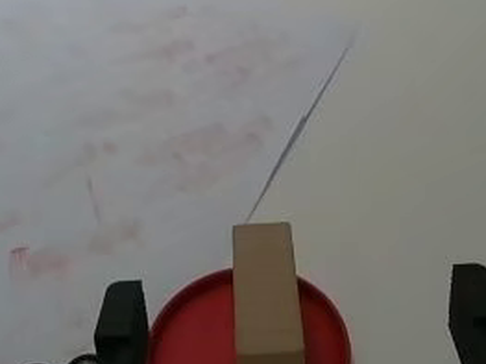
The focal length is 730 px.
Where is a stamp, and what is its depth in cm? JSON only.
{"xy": [268, 311], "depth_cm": 20.8}
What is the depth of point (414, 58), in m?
0.351
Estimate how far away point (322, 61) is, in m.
0.352
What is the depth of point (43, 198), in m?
0.296
